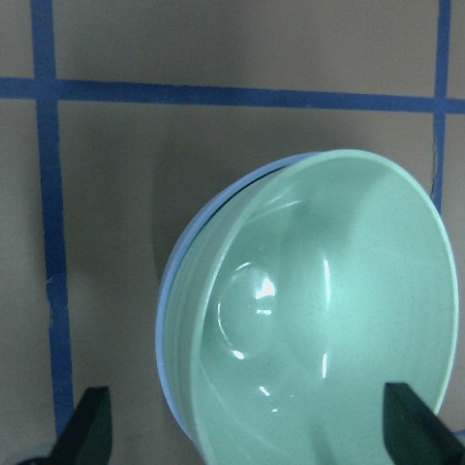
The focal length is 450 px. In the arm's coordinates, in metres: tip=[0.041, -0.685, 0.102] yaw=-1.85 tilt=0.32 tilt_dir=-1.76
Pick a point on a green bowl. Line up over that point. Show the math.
Green bowl: pixel (313, 295)
Spot straight below the gripper: (178, 322)
Offset right in the picture ~ 0.079 m
Offset up in the picture ~ 0.011 m
Picture right, in the arm's axes = (cos(yaw), sin(yaw)) = (cos(-1.85), sin(-1.85)) = (-0.276, -0.961)
Picture up, in the arm's axes = (-sin(yaw), cos(yaw)) = (0.961, -0.276)
Move = offset right * picture right + offset up * picture up = 0.079 * (-0.276, -0.961) + 0.011 * (0.961, -0.276) = (-0.011, -0.079) m
Target = tip + move = (0.041, -0.685) + (-0.011, -0.079) = (0.030, -0.764) m
Length of the move = sqrt((-0.011)**2 + (-0.079)**2) = 0.080 m
Already lined up (within 0.02 m)? 0.080 >= 0.02, so no
